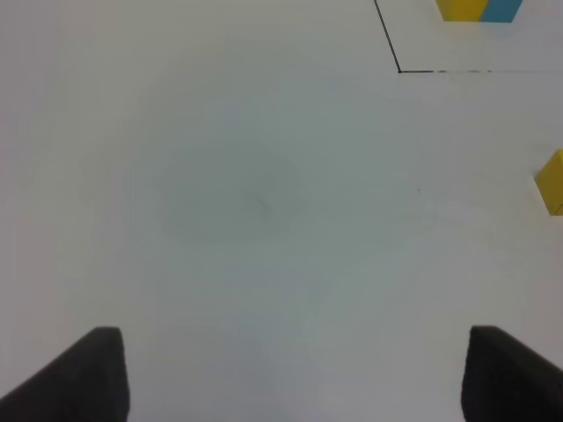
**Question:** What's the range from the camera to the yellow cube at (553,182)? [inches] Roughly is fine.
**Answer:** about 17 in

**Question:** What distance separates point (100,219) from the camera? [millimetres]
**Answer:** about 404 mm

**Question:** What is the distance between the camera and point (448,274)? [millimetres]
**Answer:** about 398 mm

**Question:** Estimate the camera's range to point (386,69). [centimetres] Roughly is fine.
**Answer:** about 52 cm

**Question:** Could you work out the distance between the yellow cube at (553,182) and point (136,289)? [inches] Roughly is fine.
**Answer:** about 13 in

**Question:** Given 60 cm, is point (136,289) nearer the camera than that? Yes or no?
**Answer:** yes

